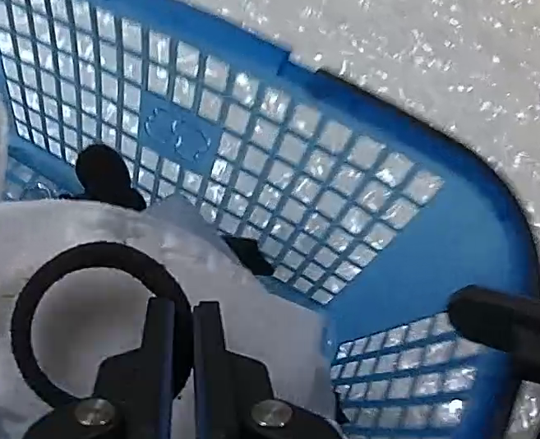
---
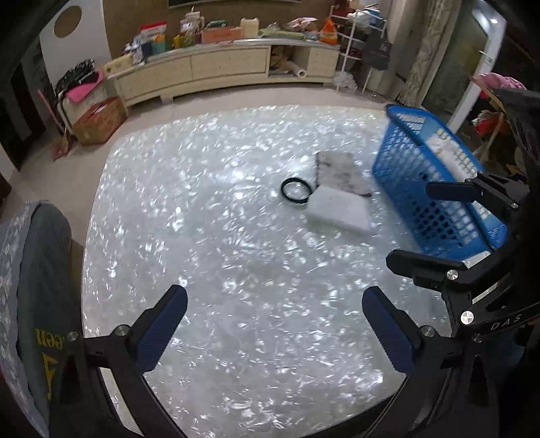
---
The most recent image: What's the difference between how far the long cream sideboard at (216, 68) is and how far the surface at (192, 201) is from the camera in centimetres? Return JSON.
{"result_cm": 81.1}
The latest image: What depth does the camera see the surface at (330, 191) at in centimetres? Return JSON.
{"result_cm": 28.5}
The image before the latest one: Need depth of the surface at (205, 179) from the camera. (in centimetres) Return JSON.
{"result_cm": 20.9}
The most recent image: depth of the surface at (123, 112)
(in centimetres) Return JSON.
{"result_cm": 103.7}
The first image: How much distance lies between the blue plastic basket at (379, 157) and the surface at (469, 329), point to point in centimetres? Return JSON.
{"result_cm": 6.4}
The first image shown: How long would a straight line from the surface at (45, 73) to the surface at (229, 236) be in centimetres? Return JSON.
{"result_cm": 11.0}
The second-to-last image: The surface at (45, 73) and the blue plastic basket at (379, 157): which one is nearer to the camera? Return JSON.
{"result": "blue plastic basket at (379, 157)"}
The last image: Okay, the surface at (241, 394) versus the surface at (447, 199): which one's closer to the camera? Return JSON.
{"result": "surface at (447, 199)"}
